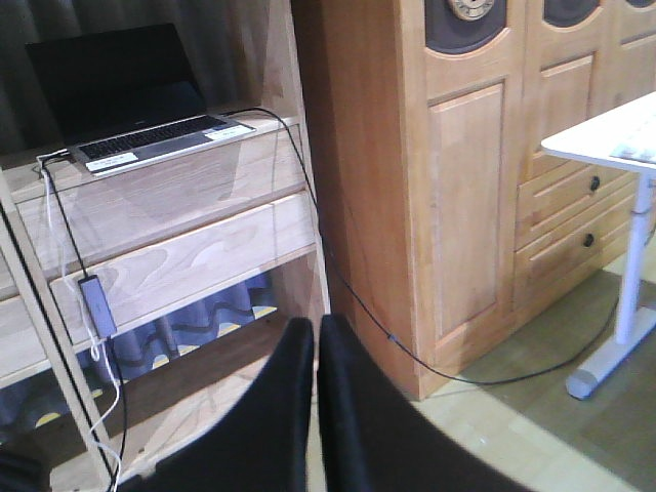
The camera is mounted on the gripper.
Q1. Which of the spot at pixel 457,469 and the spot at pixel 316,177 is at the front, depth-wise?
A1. The spot at pixel 457,469.

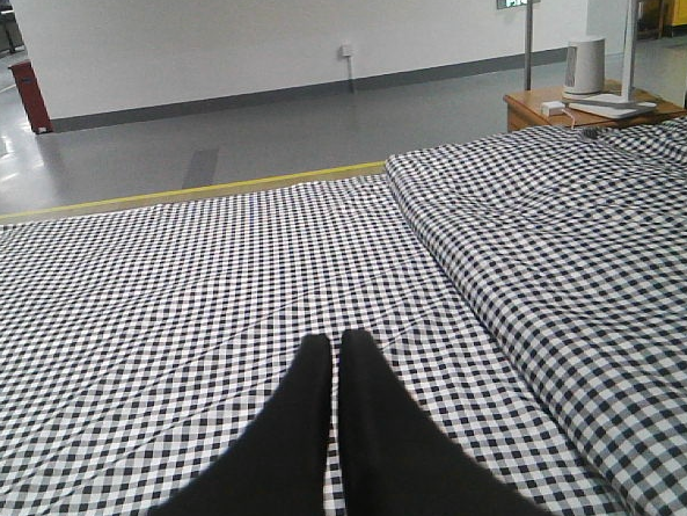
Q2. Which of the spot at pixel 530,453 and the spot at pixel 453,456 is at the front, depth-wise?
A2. The spot at pixel 453,456.

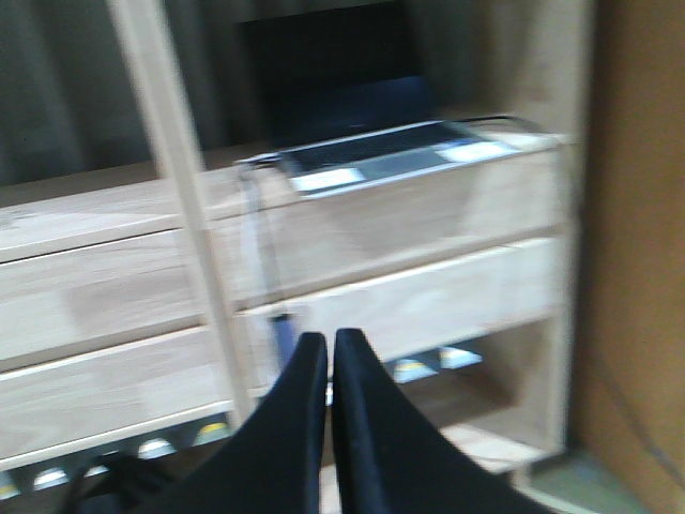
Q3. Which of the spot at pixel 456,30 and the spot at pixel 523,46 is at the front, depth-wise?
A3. The spot at pixel 523,46.

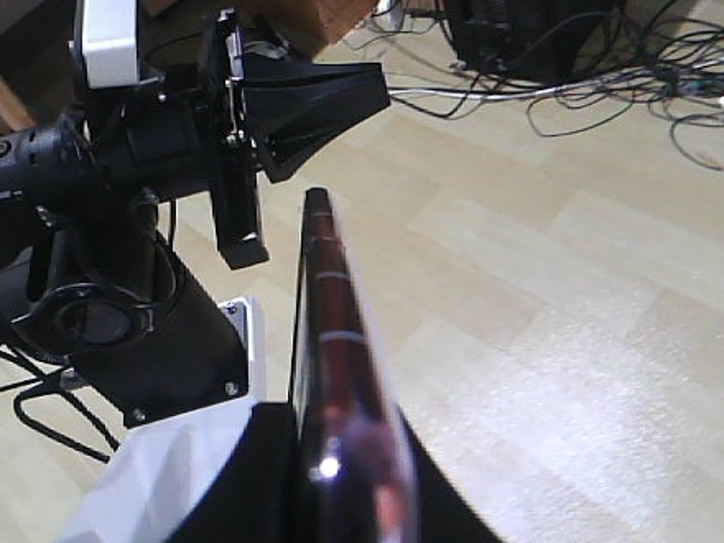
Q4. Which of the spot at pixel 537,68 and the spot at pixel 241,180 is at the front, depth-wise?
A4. The spot at pixel 241,180.

